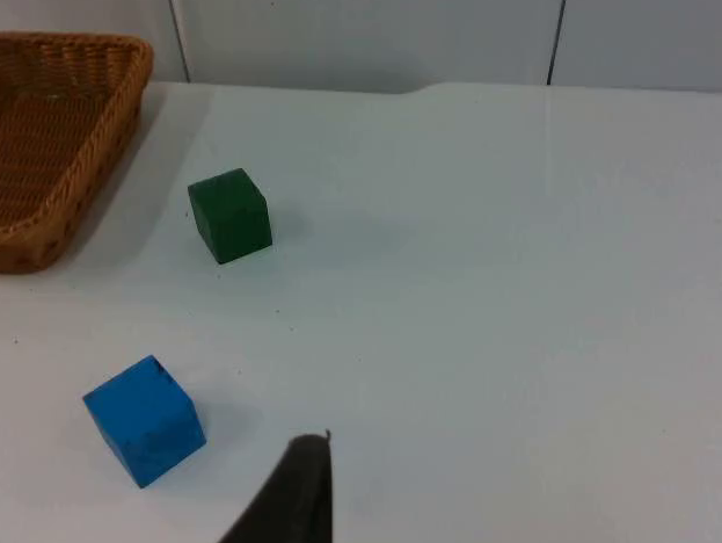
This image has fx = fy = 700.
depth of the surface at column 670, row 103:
728 millimetres
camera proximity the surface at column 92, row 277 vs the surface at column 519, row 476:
the surface at column 519, row 476
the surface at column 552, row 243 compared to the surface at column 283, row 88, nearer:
the surface at column 552, row 243
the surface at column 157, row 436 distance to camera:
421 millimetres
